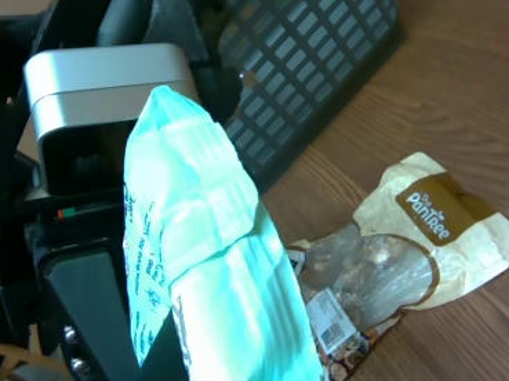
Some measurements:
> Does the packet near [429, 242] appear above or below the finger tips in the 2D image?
Above
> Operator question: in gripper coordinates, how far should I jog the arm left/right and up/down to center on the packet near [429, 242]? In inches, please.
Right: 6.8 in, then down: 6.5 in
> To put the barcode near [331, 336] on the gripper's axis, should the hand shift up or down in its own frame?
Down
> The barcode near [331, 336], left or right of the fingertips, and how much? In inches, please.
Right: 3.2 in
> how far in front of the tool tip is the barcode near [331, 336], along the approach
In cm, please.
~23.7 cm
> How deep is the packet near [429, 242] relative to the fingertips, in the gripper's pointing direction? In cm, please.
~27.3 cm
